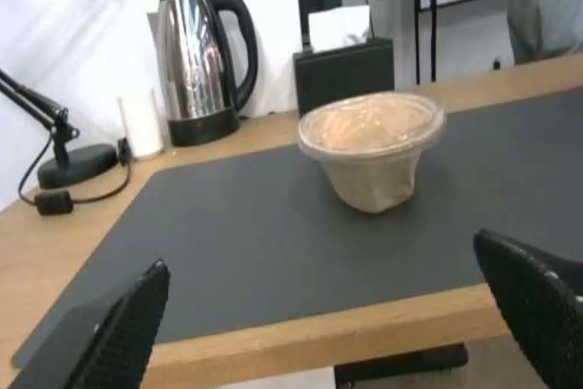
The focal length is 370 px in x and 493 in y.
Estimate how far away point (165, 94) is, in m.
0.753
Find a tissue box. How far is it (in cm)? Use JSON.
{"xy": [334, 75], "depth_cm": 75.1}
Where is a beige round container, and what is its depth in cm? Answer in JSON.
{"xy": [380, 162], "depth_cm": 31.5}
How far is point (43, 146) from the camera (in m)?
0.925
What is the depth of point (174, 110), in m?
0.750
